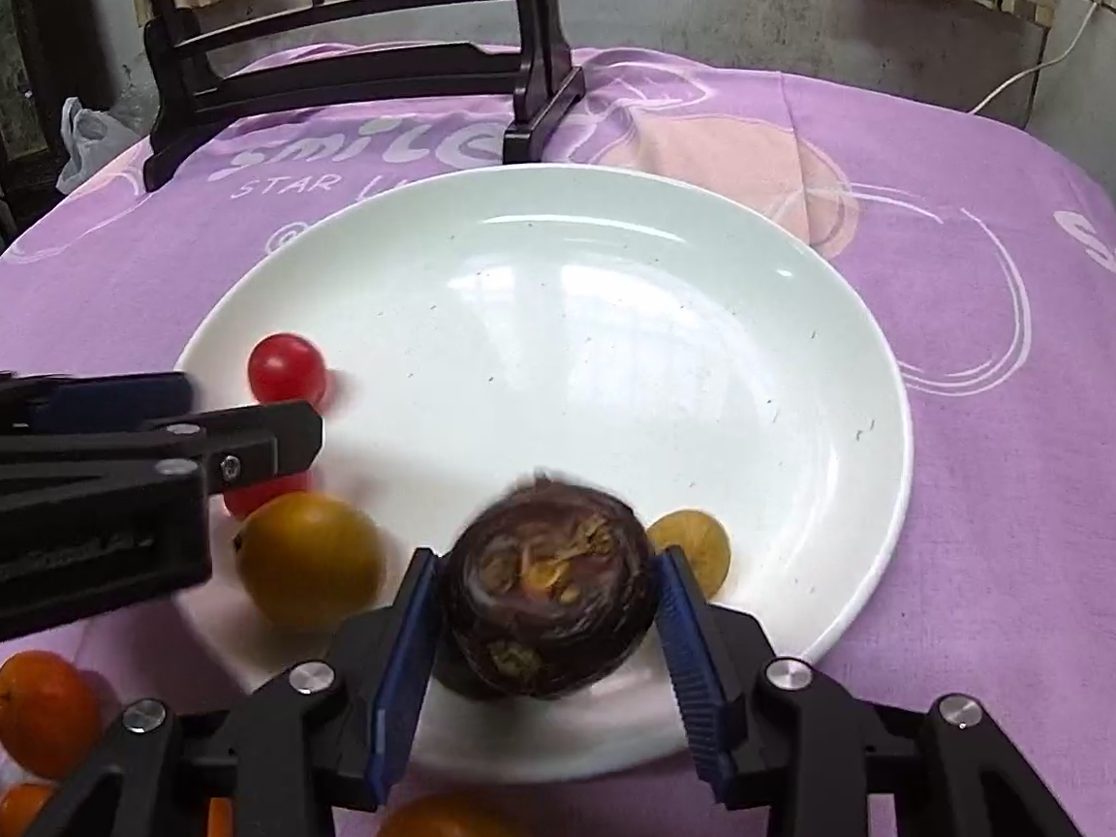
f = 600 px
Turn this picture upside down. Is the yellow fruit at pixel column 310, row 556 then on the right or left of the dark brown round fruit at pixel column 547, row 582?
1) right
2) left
1
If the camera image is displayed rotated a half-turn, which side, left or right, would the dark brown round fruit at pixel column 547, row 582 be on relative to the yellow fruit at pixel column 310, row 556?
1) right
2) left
2
